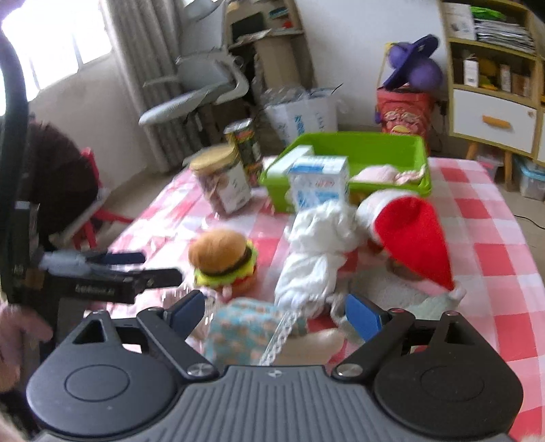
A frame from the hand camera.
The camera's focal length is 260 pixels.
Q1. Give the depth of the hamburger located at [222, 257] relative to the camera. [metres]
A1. 0.267

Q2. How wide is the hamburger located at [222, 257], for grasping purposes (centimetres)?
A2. 7.8

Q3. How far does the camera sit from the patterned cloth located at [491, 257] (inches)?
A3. 9.3

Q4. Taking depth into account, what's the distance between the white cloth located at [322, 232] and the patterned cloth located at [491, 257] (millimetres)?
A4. 231

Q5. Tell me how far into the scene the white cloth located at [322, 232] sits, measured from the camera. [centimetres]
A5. 25.2

